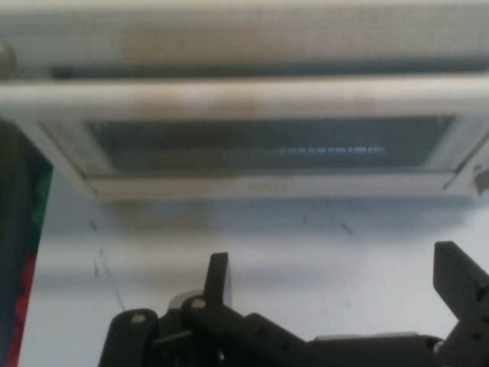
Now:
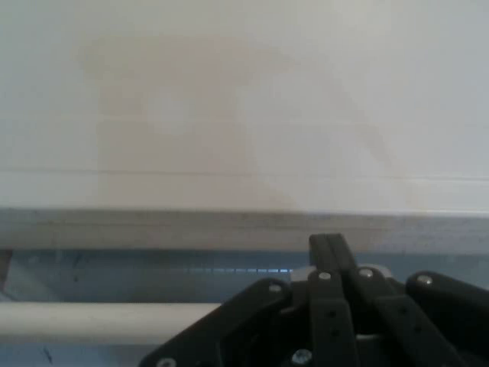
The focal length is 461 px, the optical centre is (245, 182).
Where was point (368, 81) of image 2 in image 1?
out of view
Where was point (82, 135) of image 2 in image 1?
out of view
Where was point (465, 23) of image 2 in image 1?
out of view
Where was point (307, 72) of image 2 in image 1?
out of view
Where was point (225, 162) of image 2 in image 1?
out of view
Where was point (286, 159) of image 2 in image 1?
out of view
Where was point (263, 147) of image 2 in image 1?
out of view
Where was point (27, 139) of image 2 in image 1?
out of view
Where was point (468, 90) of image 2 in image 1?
out of view
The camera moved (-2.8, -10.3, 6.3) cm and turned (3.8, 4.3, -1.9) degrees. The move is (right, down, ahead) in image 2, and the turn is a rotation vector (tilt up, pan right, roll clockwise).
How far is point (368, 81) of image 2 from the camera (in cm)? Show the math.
In image 1: out of view, so can't triangulate
Estimated depth: about 28.1 cm
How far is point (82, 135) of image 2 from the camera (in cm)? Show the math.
In image 1: out of view, so can't triangulate
Estimated depth: about 24.9 cm
